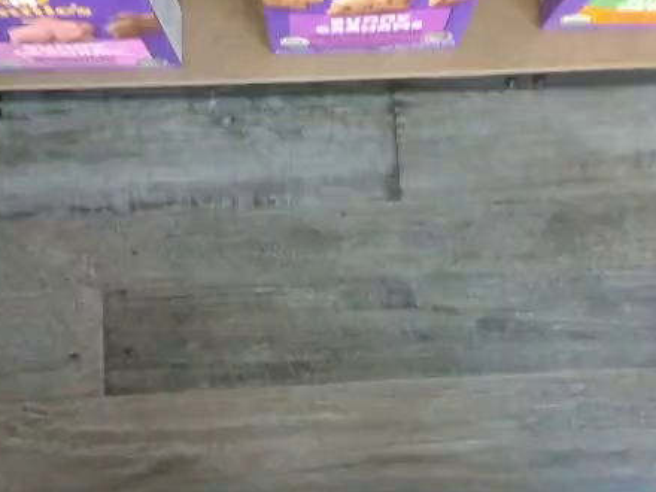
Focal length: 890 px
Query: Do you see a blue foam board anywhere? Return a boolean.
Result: False
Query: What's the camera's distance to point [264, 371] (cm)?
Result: 70.3 centimetres
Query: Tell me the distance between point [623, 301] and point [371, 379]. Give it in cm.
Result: 20.6 centimetres
